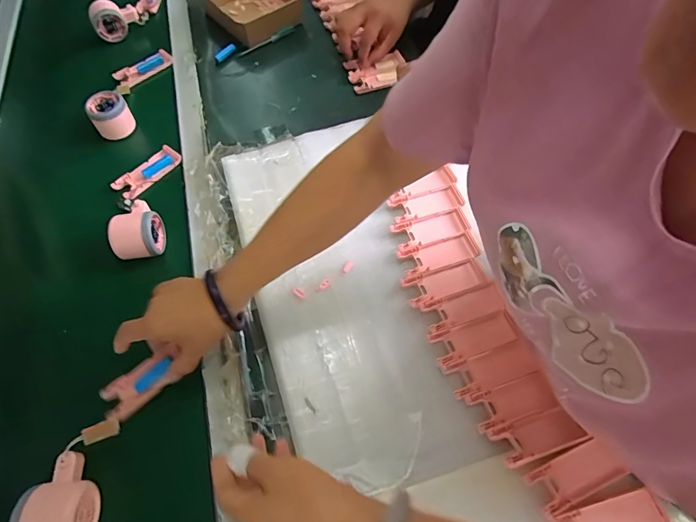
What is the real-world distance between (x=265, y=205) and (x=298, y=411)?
0.282m

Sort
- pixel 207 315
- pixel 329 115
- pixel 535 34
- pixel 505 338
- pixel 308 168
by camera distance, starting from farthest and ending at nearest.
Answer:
pixel 329 115 > pixel 308 168 > pixel 505 338 > pixel 207 315 > pixel 535 34

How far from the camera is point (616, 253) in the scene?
0.751 feet

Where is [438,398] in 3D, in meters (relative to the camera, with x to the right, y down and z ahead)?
(0.100, 0.152, 0.467)

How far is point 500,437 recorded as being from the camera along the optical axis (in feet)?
1.431

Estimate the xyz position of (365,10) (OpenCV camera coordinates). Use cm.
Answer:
(2.7, -41.7, 69.7)

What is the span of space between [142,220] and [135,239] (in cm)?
2.8

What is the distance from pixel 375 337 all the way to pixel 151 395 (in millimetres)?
258

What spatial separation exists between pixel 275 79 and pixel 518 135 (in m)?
0.596

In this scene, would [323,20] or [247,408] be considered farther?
[323,20]

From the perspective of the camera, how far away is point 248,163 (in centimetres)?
61.6

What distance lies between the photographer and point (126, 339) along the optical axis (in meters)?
0.414

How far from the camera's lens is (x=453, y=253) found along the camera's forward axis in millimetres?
556

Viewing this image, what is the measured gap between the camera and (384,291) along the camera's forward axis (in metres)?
0.535

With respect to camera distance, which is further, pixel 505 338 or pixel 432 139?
pixel 505 338

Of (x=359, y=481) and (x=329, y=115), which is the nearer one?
(x=359, y=481)

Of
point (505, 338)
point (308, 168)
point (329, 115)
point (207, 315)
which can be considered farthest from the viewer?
point (329, 115)

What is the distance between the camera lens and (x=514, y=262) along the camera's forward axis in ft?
0.968

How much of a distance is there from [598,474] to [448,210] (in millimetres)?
340

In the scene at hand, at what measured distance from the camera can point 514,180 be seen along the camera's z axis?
0.902 ft

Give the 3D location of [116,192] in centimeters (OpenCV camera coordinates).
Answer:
(-34.6, -10.2, 60.8)

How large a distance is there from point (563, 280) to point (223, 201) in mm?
454

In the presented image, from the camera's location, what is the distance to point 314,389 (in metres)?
0.466
